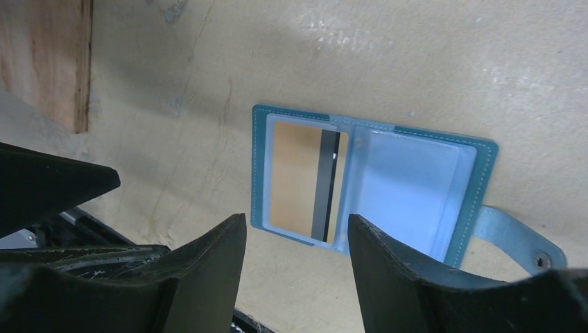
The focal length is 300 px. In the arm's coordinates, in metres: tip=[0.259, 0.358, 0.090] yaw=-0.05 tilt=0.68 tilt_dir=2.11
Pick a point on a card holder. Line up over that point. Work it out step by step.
Card holder: pixel (340, 166)
Going straight down, the gripper lands at: (338, 184)
Error right in the picture ~ 0.000 m
Error up in the picture ~ 0.013 m
Picture right, in the arm's axes = (cos(yaw), sin(yaw)) = (cos(-0.05), sin(-0.05)) = (0.999, -0.050)
Picture up, in the arm's axes = (-sin(yaw), cos(yaw)) = (0.050, 0.999)
Move = error right * picture right + error up * picture up = 0.000 * (0.999, -0.050) + 0.013 * (0.050, 0.999) = (0.001, 0.013) m
Target = tip + move = (0.259, 0.358) + (0.001, 0.013) = (0.260, 0.371) m
Distance to move = sqrt(0.001**2 + 0.013**2) = 0.013 m
Lined up before the move (within 0.02 m)? 0.013 < 0.02, so yes
